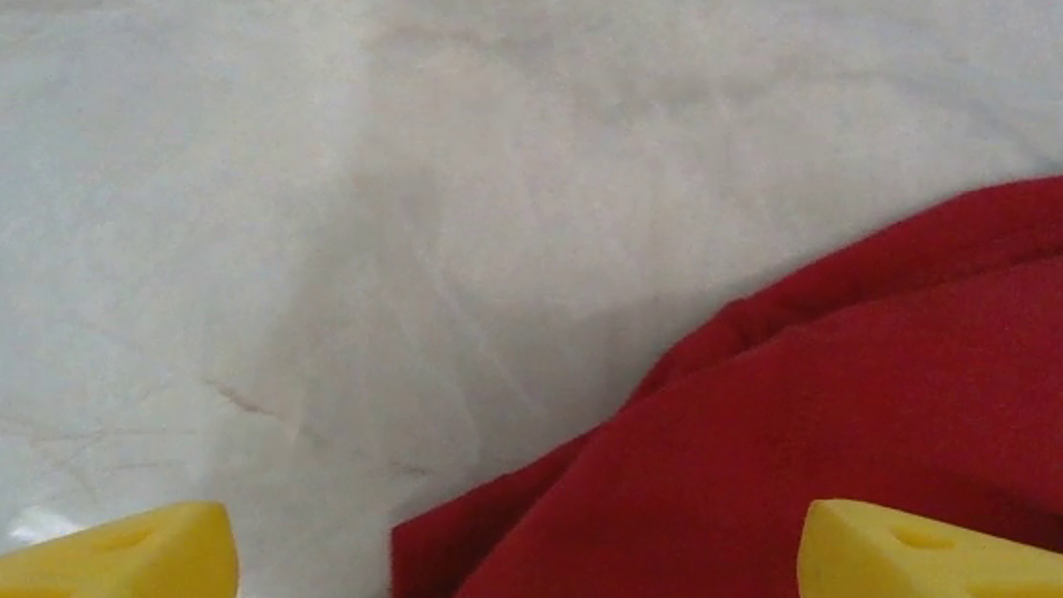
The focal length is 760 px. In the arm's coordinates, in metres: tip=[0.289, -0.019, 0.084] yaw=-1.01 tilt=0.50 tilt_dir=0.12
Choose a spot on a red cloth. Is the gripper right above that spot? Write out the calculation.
Red cloth: at (944, 369)
Going straight down, the gripper lands at: (442, 422)
Gap right in the picture: about 0.095 m
Gap up in the picture: about 0.011 m
Picture right, in the arm's axes = (cos(yaw), sin(yaw)) = (cos(-1.01), sin(-1.01)) = (0.532, -0.847)
Picture up, in the arm's axes = (-sin(yaw), cos(yaw)) = (0.847, 0.532)
Move = gap right * picture right + gap up * picture up = 0.095 * (0.532, -0.847) + 0.011 * (0.847, 0.532) = (0.060, -0.075) m
Target = tip + move = (0.289, -0.019) + (0.060, -0.075) = (0.349, -0.094) m
Distance to move = sqrt(0.060^2 + (-0.075)^2) = 0.096 m
Lined up (within 0.02 m)? 0.096 >= 0.02, so no
